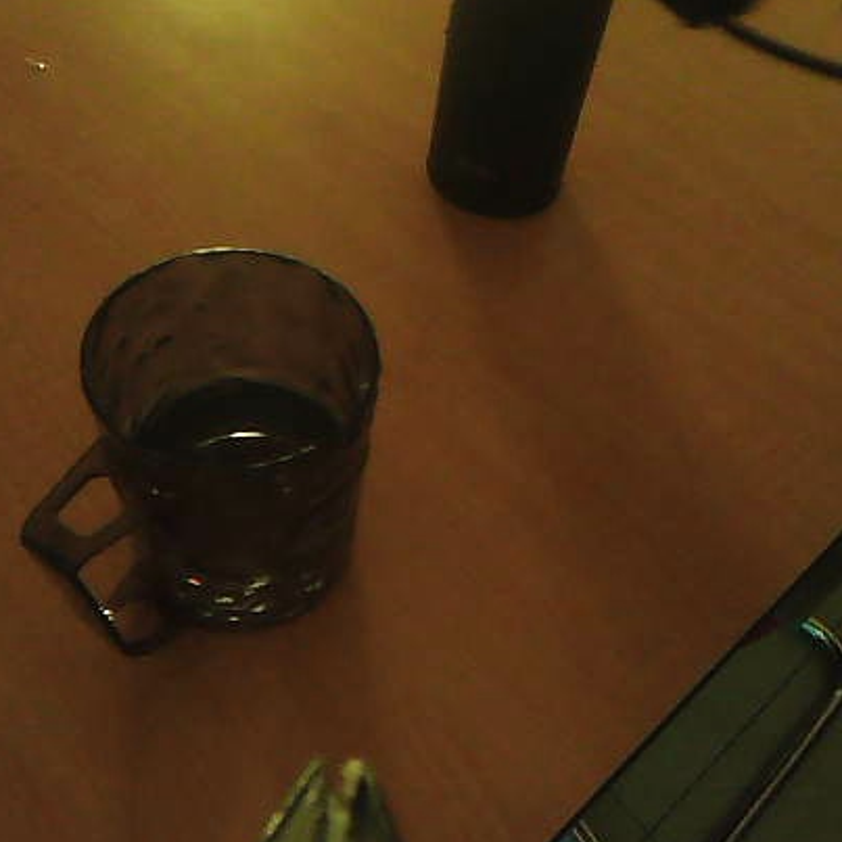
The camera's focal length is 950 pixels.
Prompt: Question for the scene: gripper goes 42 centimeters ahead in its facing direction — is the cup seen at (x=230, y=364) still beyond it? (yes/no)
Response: no

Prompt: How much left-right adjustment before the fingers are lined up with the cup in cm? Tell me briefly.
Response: 5.6 centimeters to the left, roughly.

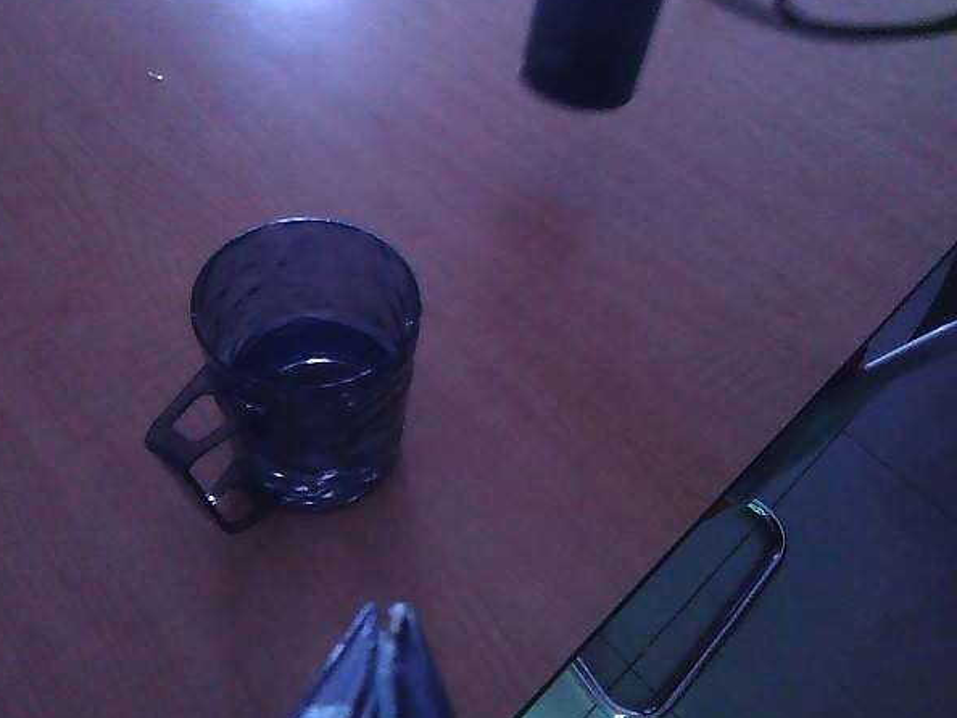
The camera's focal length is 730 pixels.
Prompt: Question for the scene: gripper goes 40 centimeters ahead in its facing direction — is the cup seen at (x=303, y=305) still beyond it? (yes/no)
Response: no

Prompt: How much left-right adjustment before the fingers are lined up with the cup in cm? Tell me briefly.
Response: 5.6 centimeters to the left, roughly.

